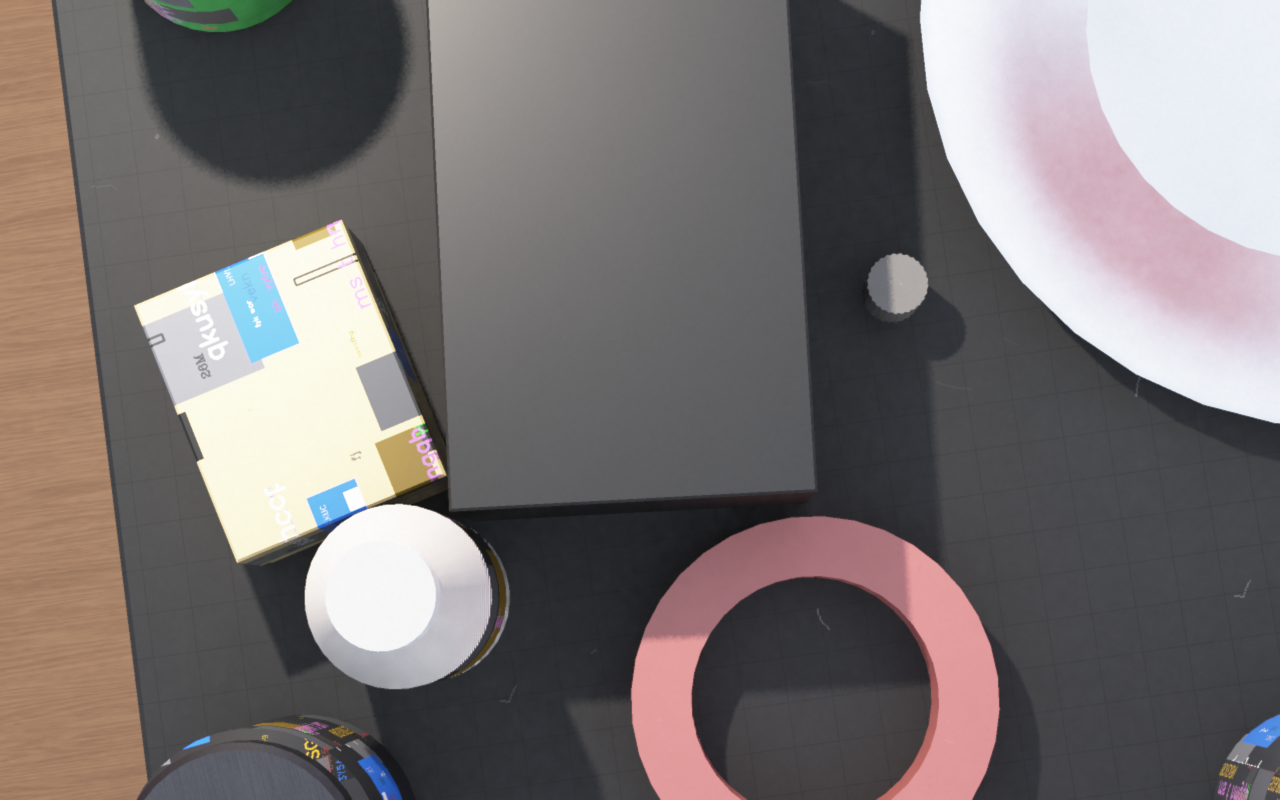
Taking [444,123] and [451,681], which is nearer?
[444,123]

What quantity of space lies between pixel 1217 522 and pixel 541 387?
0.743 ft

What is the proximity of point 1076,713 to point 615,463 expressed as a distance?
0.18 meters

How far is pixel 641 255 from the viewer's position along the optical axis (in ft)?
2.32

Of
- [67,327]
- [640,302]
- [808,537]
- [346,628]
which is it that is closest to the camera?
[346,628]

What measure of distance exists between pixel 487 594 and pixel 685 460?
0.07 metres

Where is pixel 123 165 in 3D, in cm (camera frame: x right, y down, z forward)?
(-16.8, -7.6, 79.2)

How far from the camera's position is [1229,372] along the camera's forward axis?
759mm

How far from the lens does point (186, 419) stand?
73.5 cm

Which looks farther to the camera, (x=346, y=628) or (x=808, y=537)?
(x=808, y=537)

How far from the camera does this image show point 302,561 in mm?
779

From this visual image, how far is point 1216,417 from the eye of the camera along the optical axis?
0.78 metres

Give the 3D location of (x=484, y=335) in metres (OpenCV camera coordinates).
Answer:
(-0.045, -0.019, 0.707)

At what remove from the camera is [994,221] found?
76.1 centimetres

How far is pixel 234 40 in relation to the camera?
2.606 feet

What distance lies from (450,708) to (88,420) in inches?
33.47

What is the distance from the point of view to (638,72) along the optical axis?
71.3cm
